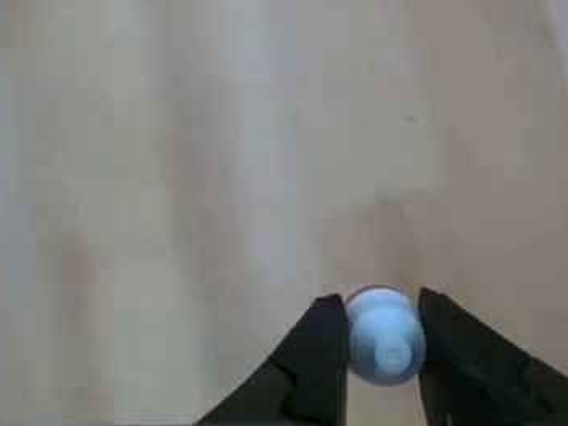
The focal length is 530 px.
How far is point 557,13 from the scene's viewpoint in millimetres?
169

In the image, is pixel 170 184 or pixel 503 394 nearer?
pixel 503 394

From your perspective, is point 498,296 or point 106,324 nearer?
point 498,296

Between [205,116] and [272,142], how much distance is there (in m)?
0.03

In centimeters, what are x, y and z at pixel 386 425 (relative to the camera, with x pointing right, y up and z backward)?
(3.2, -6.6, -16.1)

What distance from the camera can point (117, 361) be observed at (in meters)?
0.18

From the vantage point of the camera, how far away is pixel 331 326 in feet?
0.28

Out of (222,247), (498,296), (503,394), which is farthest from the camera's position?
(222,247)

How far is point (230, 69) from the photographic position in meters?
0.19

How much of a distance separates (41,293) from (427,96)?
150mm

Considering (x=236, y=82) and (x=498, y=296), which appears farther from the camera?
(x=236, y=82)

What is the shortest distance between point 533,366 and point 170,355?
0.13m

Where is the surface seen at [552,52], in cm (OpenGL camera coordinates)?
(8.9, 5.3, -16.7)

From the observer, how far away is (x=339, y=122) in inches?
7.03

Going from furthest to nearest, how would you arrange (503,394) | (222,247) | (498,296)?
(222,247), (498,296), (503,394)

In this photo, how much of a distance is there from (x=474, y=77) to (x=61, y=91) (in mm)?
149

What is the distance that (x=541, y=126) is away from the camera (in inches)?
6.48

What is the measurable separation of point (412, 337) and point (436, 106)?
0.342ft

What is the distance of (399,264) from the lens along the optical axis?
0.17 meters

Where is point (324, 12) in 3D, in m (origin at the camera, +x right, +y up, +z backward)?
(0.015, 0.071, -0.186)

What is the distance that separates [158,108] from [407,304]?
130 mm

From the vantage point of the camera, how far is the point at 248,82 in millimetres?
187

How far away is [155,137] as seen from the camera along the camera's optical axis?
0.627 ft
